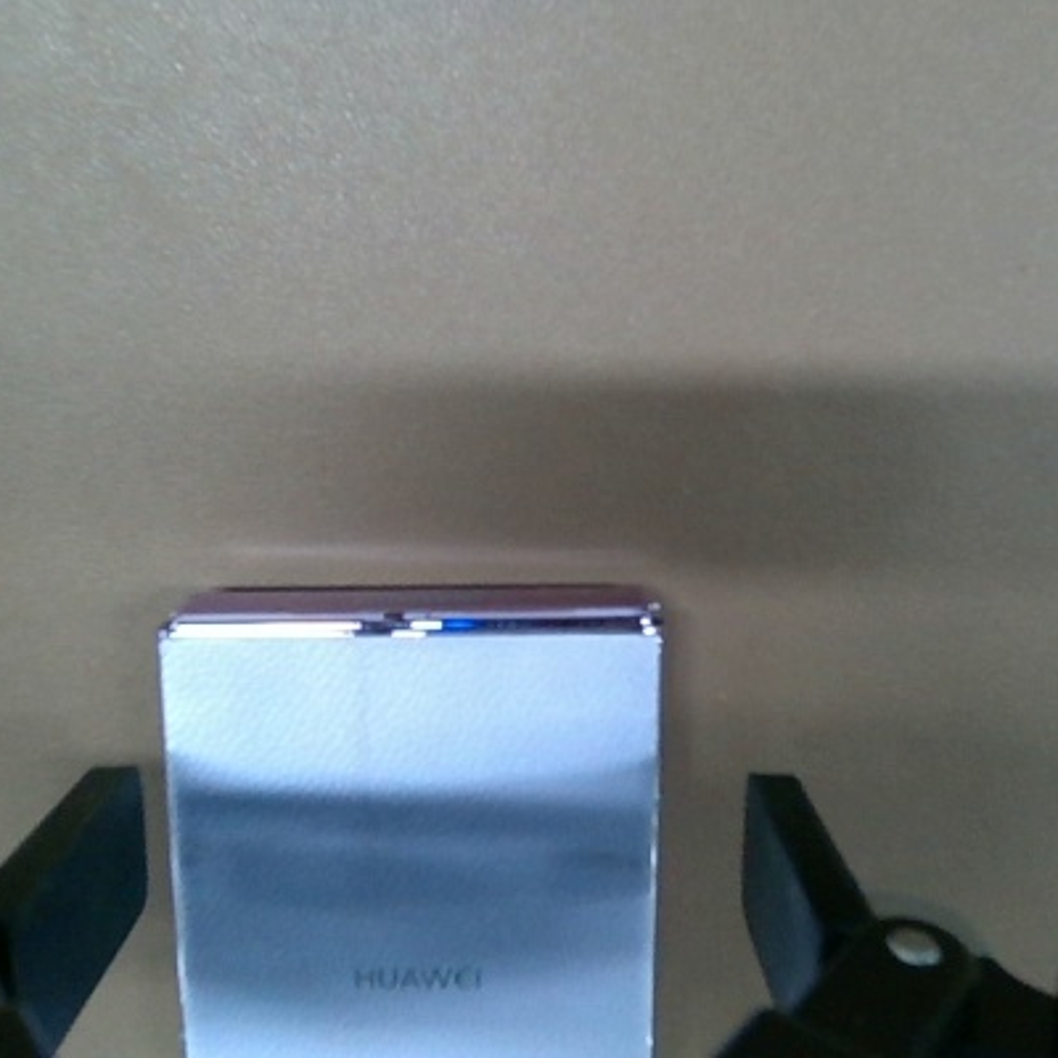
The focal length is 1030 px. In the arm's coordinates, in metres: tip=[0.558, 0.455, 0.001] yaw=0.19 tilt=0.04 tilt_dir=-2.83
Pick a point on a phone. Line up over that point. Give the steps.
Phone: pixel (411, 823)
Where the gripper would land: (455, 799)
Gap right in the image ~ -0.006 m
Gap up in the image ~ 0.002 m
Image right, in the arm's axes = (cos(yaw), sin(yaw)) = (cos(0.19), sin(0.19)) = (0.982, 0.189)
Image up, in the arm's axes = (-sin(yaw), cos(yaw)) = (-0.189, 0.982)
Move = gap right * image right + gap up * image up = -0.006 * (0.982, 0.189) + 0.002 * (-0.189, 0.982) = (-0.006, 0.001) m
Goal = tip + move = (0.558, 0.455) + (-0.006, 0.001) = (0.552, 0.456) m
Distance to move = sqrt((-0.006)**2 + 0.001**2) = 0.006 m
Lined up before moving (within 0.02 m)? 0.006 < 0.02, so yes
